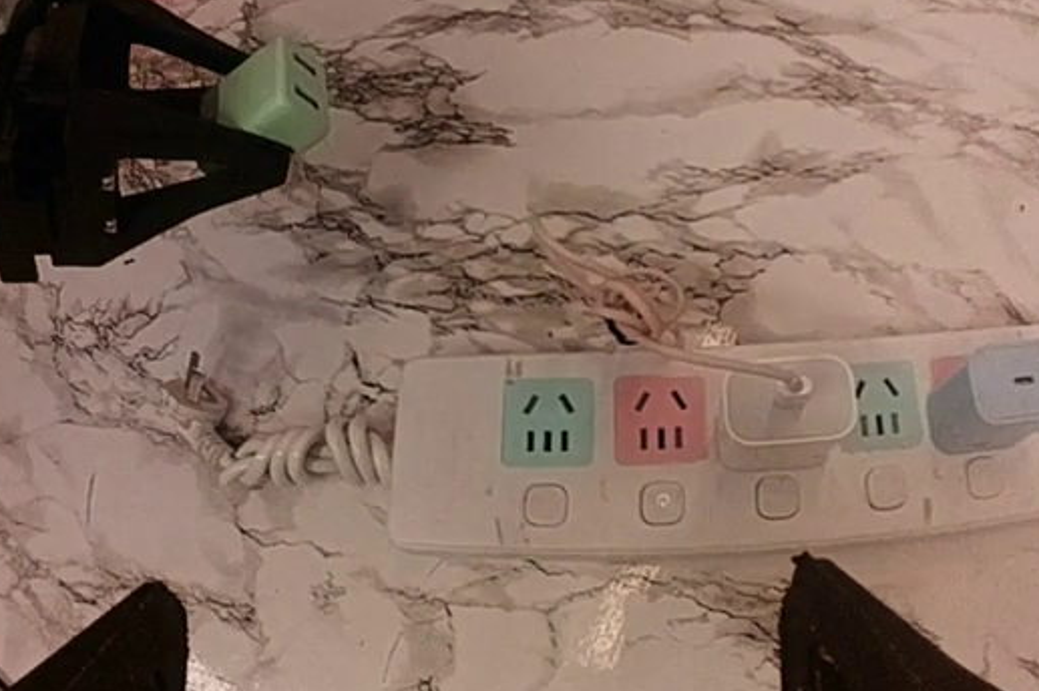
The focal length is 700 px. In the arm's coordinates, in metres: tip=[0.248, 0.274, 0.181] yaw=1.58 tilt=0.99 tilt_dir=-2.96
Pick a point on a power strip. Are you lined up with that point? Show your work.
Power strip: pixel (626, 452)
Where the gripper would land if lowered straight down: (583, 626)
Error right in the picture ≈ 0.022 m
Error up in the picture ≈ 0.062 m
Picture right, in the arm's axes = (cos(yaw), sin(yaw)) = (cos(1.58), sin(1.58)) = (-0.009, 1.000)
Picture up, in the arm's axes = (-sin(yaw), cos(yaw)) = (-1.000, -0.009)
Move = error right * picture right + error up * picture up = 0.022 * (-0.009, 1.000) + 0.062 * (-1.000, -0.009) = (-0.062, 0.021) m
Goal = tip + move = (0.248, 0.274) + (-0.062, 0.021) = (0.186, 0.295) m
Length of the move = sqrt((-0.062)^2 + 0.021^2) = 0.065 m
Lined up (within 0.02 m)? 0.065 >= 0.02, so no
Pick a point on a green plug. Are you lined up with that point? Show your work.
Green plug: pixel (272, 95)
Where the gripper would land if lowered straight down: (583, 626)
Error right in the picture ≈ -0.075 m
Error up in the picture ≈ 0.157 m
Picture right, in the arm's axes = (cos(yaw), sin(yaw)) = (cos(1.58), sin(1.58)) = (-0.009, 1.000)
Picture up, in the arm's axes = (-sin(yaw), cos(yaw)) = (-1.000, -0.009)
Move = error right * picture right + error up * picture up = -0.075 * (-0.009, 1.000) + 0.157 * (-1.000, -0.009) = (-0.156, -0.076) m
Goal = tip + move = (0.248, 0.274) + (-0.156, -0.076) = (0.092, 0.198) m
Length of the move = sqrt((-0.156)^2 + (-0.076)^2) = 0.174 m
Lined up (within 0.02 m)? 0.174 >= 0.02, so no
